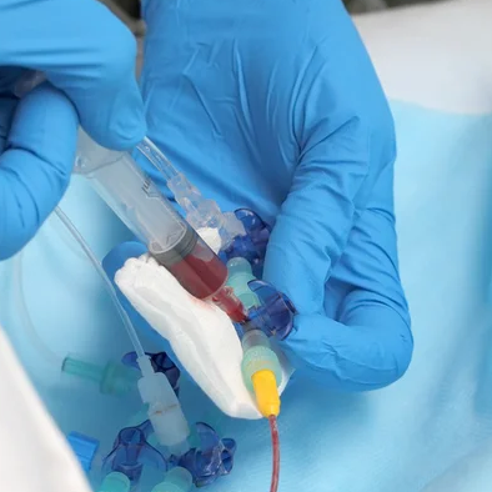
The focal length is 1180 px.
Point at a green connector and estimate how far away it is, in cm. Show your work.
Pixel: (104, 375)
Opposite edges: (63, 364), (136, 383)
Span in the image = √((136 - 63)² + (383 - 364)²) = 75 px
Real span ≈ 2.7 cm
Depth = focal length × real span / span in the image = 1180 × 2.7 / 75 = 42.5 cm
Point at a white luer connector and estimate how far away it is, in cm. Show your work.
Pixel: (164, 408)
Opposite edges: (142, 357), (181, 453)
Span in the image = √((181 - 142)² + (453 - 357)²) = 104 px
Real span ≈ 3.4 cm
Depth = focal length × real span / span in the image = 1180 × 3.4 / 104 = 38.6 cm
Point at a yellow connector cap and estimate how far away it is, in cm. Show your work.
Pixel: (266, 393)
Opposite edges: (261, 371), (274, 416)
Span in the image = √((274 - 261)² + (416 - 371)²) = 47 px
Real span ≈ 1.4 cm
Depth = focal length × real span / span in the image = 1180 × 1.4 / 47 = 35.1 cm
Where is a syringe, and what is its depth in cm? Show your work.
Pixel: (157, 225)
Opposite edges: (80, 130), (245, 320)
Span in the image = √((245 - 80)² + (320 - 130)²) = 252 px
Real span ≈ 8.0 cm
Depth = focal length × real span / span in the image = 1180 × 8.0 / 252 = 37.5 cm
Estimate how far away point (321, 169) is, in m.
0.42
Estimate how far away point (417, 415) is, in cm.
41.8
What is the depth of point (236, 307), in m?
0.38
